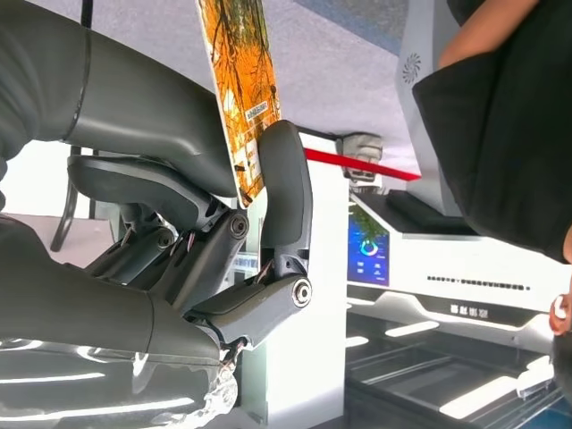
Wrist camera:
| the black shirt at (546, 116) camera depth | 23.7 inches |
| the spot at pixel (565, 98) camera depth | 23.3 inches |
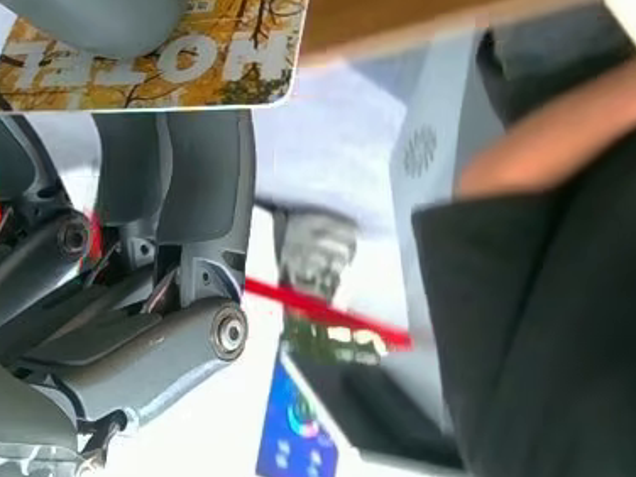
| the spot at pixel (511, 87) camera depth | 32.5 inches |
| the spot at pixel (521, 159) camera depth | 31.5 inches |
